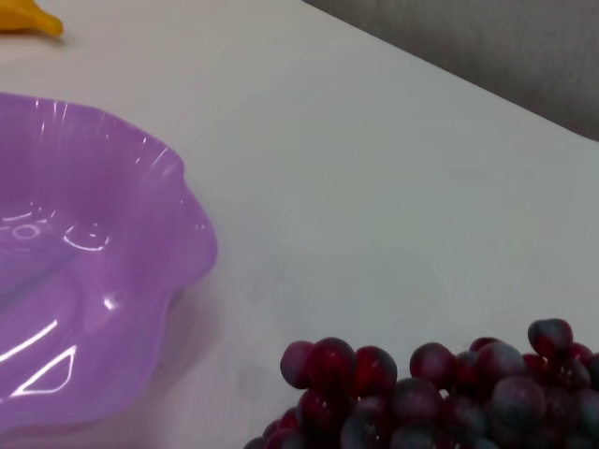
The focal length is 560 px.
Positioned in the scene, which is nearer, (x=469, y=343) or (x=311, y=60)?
(x=469, y=343)

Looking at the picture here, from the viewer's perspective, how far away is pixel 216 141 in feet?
1.304

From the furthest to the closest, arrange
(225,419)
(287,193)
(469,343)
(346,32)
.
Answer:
(346,32) → (287,193) → (469,343) → (225,419)

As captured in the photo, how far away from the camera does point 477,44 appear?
49.8 cm

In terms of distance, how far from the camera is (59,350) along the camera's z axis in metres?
0.262

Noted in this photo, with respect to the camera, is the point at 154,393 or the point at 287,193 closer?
the point at 154,393

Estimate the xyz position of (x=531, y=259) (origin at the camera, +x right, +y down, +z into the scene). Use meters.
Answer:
(0.136, 0.020, 0.343)

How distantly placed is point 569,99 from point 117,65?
0.367 meters

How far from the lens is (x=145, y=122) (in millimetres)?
406

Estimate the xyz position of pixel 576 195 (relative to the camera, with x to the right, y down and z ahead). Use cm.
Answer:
(18.6, -2.1, 39.5)

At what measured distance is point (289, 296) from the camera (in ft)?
0.995

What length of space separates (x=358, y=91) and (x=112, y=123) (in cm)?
22.8

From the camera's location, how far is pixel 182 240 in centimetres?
26.6

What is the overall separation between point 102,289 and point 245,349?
0.080 metres

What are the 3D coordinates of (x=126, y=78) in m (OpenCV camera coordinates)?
(-0.140, -0.115, 0.446)

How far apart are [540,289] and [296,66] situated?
0.276m

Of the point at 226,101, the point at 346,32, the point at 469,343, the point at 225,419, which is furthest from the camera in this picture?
the point at 346,32

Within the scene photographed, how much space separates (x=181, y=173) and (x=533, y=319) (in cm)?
20.3

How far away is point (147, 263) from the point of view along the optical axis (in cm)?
28.0

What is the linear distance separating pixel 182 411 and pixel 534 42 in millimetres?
394

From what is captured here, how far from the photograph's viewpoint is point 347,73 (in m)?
0.488

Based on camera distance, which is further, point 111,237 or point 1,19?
point 1,19

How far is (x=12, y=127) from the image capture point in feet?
1.000
